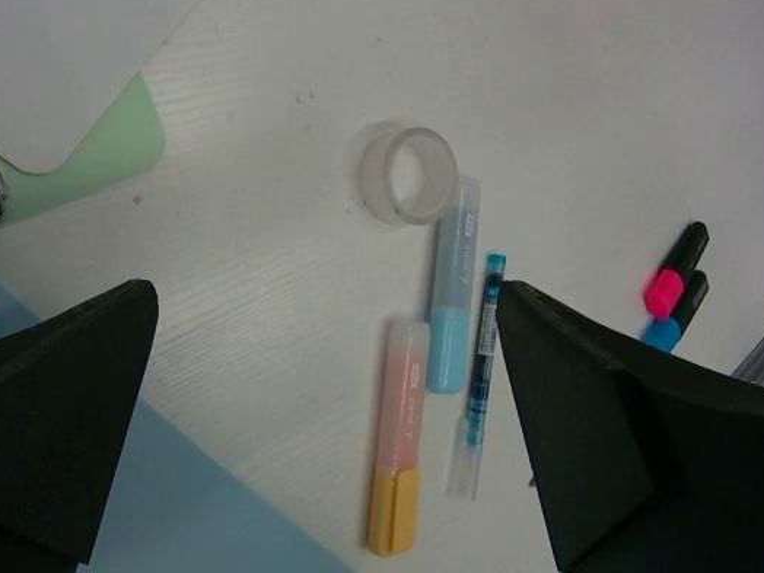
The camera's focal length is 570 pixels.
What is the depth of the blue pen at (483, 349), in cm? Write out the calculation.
Real span ≈ 14.2 cm
Edge pixels: (462, 494), (498, 255)
Span in pixels = √((498 − 462)² + (494 − 255)²) = 242 px
Depth = focal length × real span / span in pixels = 570 × 14.2 / 242 = 33.4 cm
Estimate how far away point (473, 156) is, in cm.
33.3
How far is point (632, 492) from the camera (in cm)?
8.1
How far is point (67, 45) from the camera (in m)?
0.20
